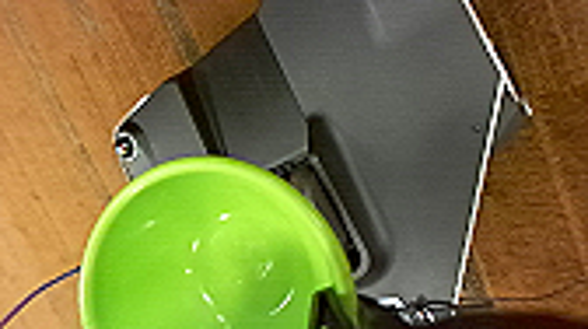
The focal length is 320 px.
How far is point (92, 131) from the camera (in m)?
1.072
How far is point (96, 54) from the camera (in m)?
0.959
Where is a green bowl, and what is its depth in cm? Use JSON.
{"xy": [211, 250], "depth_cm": 15.8}
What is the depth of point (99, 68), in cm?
96.9
